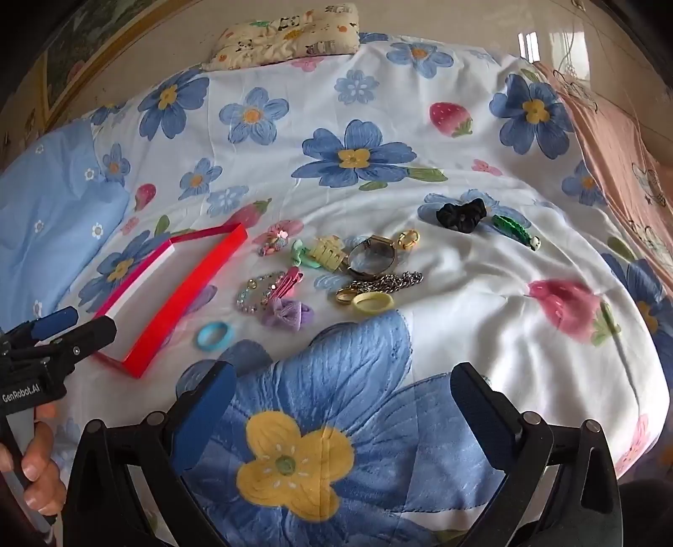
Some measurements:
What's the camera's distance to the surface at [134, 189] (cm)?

62.0 centimeters

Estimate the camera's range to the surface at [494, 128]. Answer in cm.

49.3 centimeters

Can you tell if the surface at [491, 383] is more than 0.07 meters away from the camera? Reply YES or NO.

YES

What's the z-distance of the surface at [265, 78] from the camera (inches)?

19.0 inches

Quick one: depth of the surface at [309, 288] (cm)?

27.9 centimeters

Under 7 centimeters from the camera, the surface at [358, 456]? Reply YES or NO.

NO

